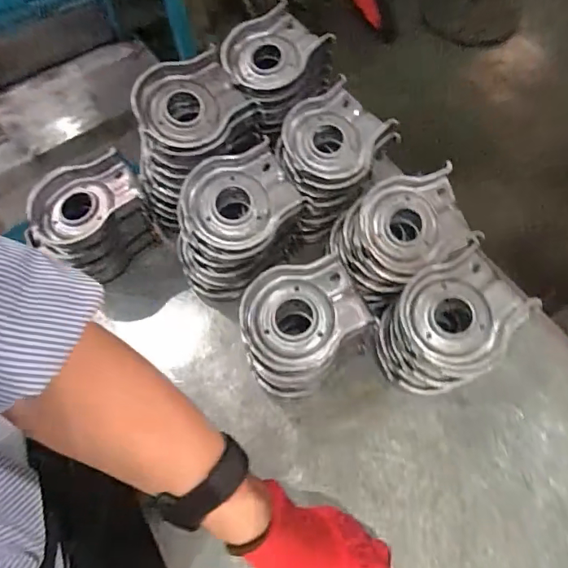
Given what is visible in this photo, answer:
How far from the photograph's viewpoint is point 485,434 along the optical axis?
0.502 m

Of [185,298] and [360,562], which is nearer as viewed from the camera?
[360,562]

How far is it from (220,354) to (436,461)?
0.267m

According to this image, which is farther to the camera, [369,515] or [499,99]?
[499,99]

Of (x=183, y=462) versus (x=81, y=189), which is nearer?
(x=183, y=462)

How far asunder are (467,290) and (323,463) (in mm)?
237

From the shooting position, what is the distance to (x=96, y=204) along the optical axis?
544mm

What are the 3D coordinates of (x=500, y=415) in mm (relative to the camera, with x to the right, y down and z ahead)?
(239, 144, 508)

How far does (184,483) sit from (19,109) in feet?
5.664

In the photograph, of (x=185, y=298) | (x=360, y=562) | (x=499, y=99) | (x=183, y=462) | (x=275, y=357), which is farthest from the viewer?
(x=499, y=99)

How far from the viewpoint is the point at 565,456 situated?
1.614 ft

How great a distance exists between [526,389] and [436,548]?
0.195m

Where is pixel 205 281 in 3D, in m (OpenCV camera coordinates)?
(-0.094, -0.005, 0.561)

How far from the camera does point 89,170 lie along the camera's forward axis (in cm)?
55.7

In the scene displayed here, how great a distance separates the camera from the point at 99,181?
0.560 meters

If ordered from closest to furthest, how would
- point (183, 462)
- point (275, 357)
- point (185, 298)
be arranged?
point (183, 462) < point (275, 357) < point (185, 298)

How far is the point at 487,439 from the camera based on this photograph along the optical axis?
1.640 ft

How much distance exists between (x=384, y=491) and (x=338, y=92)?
450 mm

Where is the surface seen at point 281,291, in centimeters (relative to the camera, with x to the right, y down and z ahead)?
(-0.2, 0.6, 47.5)

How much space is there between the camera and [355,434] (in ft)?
1.671

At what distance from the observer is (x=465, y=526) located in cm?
46.9

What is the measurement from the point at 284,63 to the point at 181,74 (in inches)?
4.92

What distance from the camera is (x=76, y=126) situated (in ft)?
5.175
